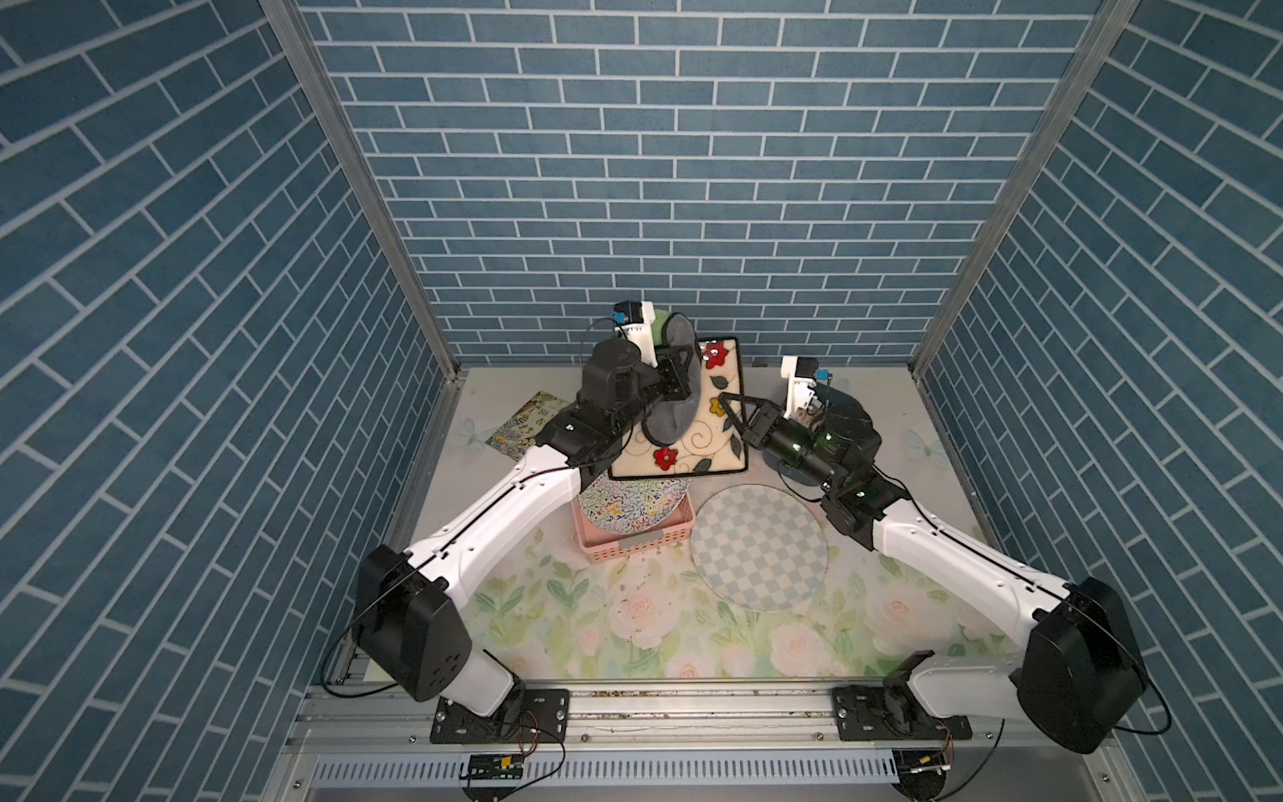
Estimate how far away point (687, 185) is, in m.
0.916
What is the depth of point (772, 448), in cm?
67.8
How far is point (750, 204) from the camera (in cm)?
95.1
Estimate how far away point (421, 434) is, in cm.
114.6
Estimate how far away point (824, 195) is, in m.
0.933
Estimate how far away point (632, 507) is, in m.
0.943
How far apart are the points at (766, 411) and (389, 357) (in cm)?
78.4
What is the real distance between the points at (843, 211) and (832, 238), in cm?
6.0
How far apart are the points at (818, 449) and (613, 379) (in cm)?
27.4
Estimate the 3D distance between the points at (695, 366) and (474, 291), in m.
0.628
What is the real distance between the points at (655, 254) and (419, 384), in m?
0.617
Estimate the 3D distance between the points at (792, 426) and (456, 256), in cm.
80.3
